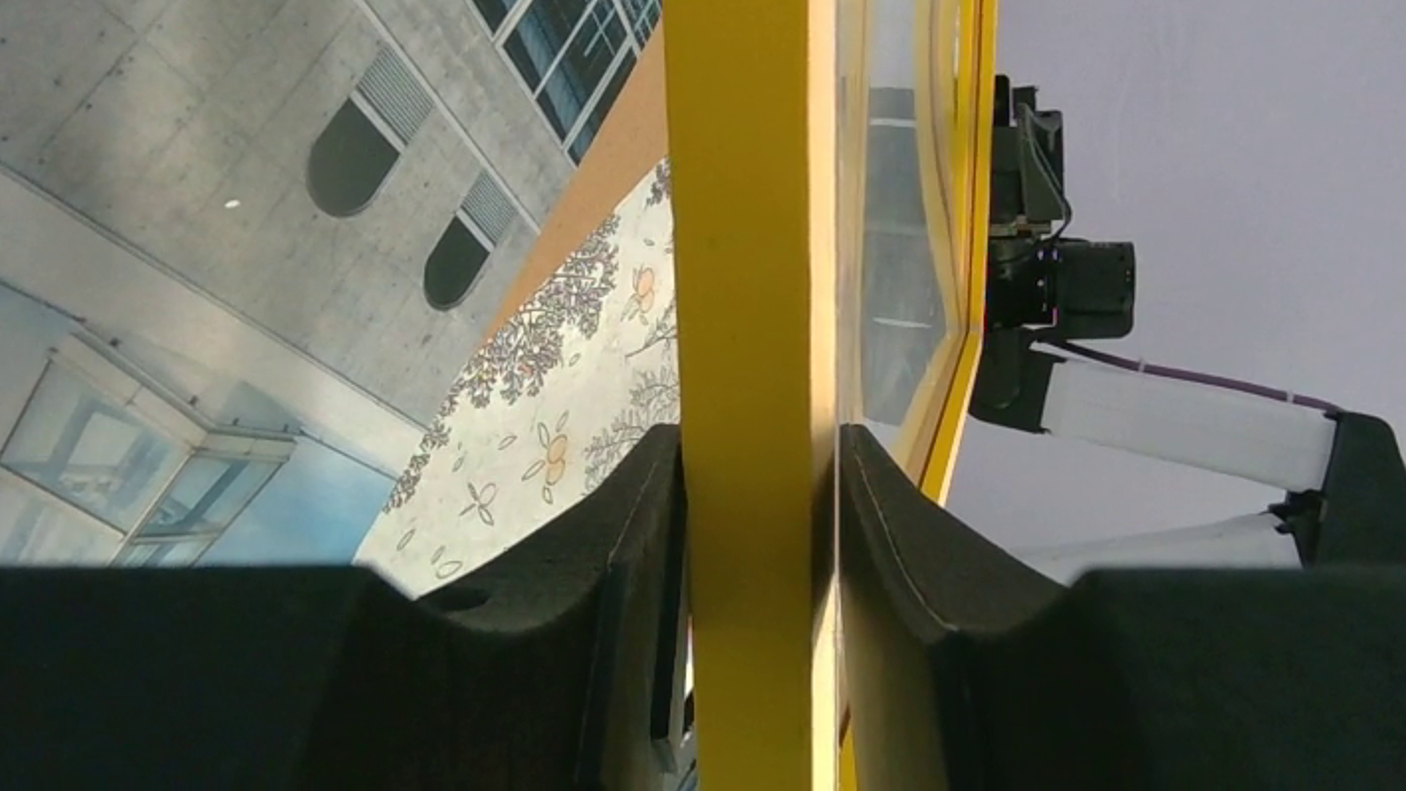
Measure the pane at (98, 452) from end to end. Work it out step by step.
Physical span ≈ 2.3 cm
Edge pixels: (26, 412), (161, 487)
Apparent span = sqrt((161 - 26)^2 + (487 - 412)^2) = 154 px
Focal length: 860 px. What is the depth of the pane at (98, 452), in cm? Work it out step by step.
Depth = focal length * physical span / apparent span = 860 * 2.3 / 154 = 12.8 cm
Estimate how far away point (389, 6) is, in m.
0.149
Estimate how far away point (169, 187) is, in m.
0.122
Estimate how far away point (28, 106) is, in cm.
10.3
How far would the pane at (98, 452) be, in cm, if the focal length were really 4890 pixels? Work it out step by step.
Depth = focal length * physical span / apparent span = 4890 * 2.3 / 154 = 73.0 cm
